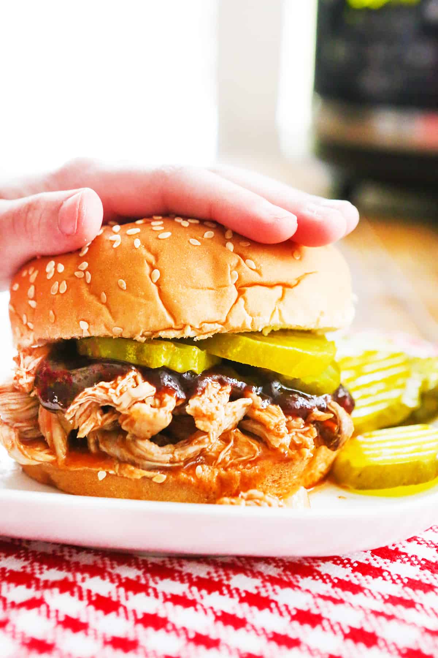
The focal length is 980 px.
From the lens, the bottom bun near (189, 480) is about 11.6 inches away.
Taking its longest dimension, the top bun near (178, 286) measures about 4.0 inches.
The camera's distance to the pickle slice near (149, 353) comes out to 11.4 inches.
